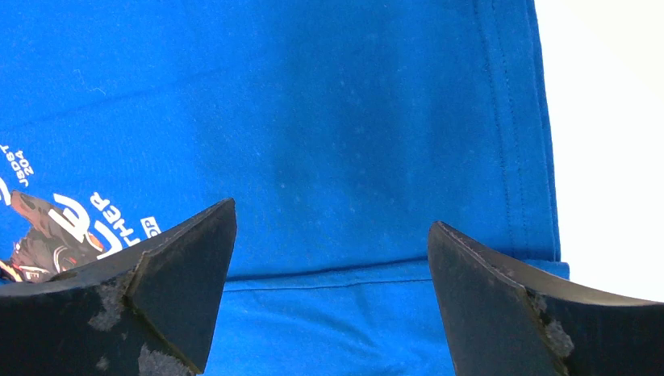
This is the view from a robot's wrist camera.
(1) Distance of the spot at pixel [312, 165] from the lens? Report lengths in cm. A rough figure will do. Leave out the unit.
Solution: 18
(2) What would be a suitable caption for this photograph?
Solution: Gripper above a blue printed garment
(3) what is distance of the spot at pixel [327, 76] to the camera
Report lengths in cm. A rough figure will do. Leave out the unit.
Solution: 17
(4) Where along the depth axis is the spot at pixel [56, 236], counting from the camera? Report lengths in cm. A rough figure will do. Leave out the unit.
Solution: 26
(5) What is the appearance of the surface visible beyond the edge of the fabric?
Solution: The surface beyond the fabric is plain and white.
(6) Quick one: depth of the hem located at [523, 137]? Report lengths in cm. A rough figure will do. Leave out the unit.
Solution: 16
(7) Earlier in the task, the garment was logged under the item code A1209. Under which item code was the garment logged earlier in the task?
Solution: A1209
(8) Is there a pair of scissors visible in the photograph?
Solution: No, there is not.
